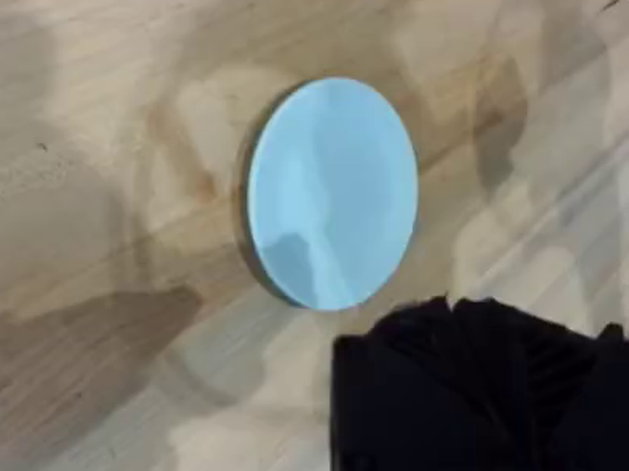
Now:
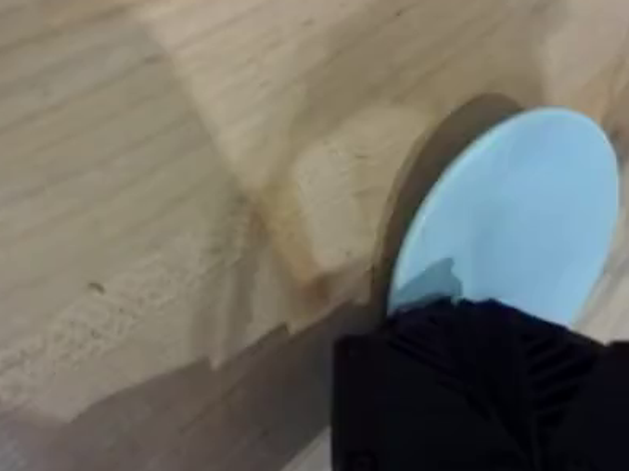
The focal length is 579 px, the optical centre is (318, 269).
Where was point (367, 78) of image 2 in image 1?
[230, 45]
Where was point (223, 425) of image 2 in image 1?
[137, 265]
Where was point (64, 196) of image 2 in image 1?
[21, 88]
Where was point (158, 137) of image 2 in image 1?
[79, 63]
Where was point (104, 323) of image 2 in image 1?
[47, 170]
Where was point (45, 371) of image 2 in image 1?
[10, 191]
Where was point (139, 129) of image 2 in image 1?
[66, 57]
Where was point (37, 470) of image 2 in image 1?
[5, 253]
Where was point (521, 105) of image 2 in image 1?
[380, 79]
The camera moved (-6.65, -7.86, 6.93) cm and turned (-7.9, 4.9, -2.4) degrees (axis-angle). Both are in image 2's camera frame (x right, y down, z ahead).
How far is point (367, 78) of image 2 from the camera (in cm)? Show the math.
Same point in image 1: (230, 45)
Lens distortion: small
Corrected for the turn = (230, 45) rotated by (7.9, -4.9, 2.4) degrees = (183, -62)
Parallax in x = 183 − 367 = -184 px
Pixels from centre = 183 − 318 = -135 px
Depth = (focal length × move right − pixels from centre × move ahead) ÷ parallax = (579 × (-6.65) − (-135) × 6.93) ÷ (-184) = (-3850.35 − (-935.55)) ÷ (-184) = -2914.8 ÷ (-184) = 15.8 cm
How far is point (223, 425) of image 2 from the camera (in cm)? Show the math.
Same point in image 1: (137, 265)
Lens distortion: small
Corrected for the turn = (137, 265) rotated by (7.9, -4.9, 2.4) degrees = (81, 174)
Parallax in y = 174 − 425 = -251 px
Pixels from centre = 174 − 269 = -95 px
Depth = (focal length × move down − pixels from centre × move ahead) ÷ parallax = (579 × (-7.86) − (-95) × 6.93) ÷ (-251) = (-4550.94 − (-658.35)) ÷ (-251) = -3892.59 ÷ (-251) = 15.5 cm
